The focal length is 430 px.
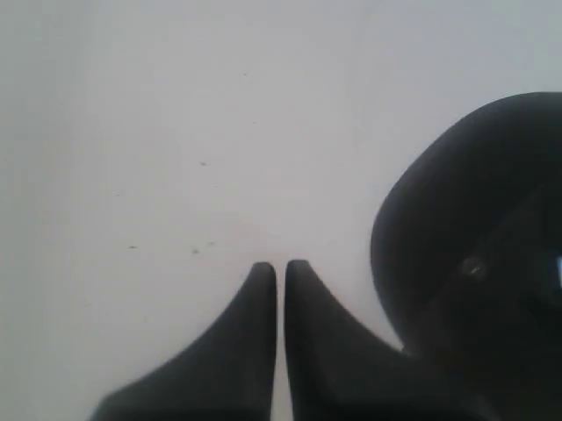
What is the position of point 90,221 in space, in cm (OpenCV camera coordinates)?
(-24.5, 4.0, 56.8)

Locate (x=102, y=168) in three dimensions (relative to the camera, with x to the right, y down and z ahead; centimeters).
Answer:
(-23.3, -3.0, 57.5)

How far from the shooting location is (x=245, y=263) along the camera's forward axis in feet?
1.993

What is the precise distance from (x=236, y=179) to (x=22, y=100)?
29.2 cm

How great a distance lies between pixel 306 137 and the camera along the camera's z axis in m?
0.637

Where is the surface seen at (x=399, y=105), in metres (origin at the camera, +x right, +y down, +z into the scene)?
(0.180, -0.128, 0.650)

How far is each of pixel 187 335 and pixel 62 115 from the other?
335 mm

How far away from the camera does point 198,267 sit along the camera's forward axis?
1.924 feet

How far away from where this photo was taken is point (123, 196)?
1.883 ft

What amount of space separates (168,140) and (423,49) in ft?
1.315

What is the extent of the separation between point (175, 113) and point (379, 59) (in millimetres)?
311

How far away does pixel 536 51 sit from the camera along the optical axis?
668mm

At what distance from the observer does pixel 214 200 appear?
0.594m

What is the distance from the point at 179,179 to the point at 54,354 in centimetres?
27.4

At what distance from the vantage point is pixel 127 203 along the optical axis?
0.575 m

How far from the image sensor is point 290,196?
624mm

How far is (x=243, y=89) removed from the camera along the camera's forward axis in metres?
0.621

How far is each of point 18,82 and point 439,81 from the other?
584 millimetres
